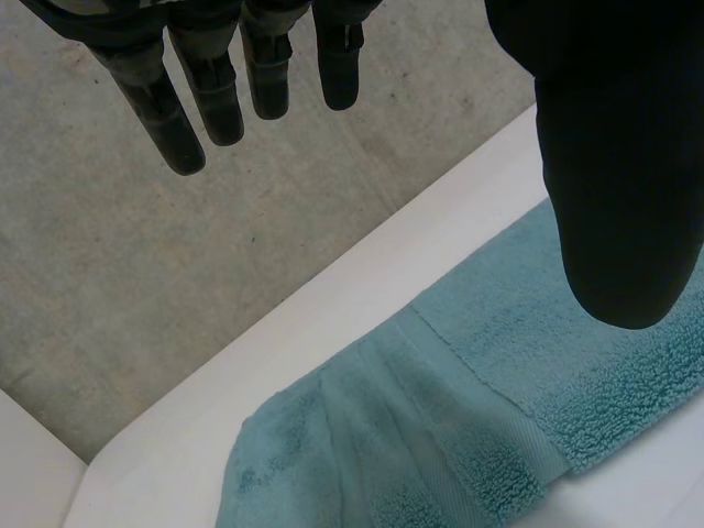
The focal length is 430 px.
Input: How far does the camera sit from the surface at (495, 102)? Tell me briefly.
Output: Roughly 74.2 cm from the viewpoint.
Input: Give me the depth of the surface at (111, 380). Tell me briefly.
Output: About 57.6 cm.
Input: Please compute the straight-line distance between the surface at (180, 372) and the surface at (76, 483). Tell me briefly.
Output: Around 17.0 cm.
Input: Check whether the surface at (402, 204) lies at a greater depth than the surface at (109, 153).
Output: yes
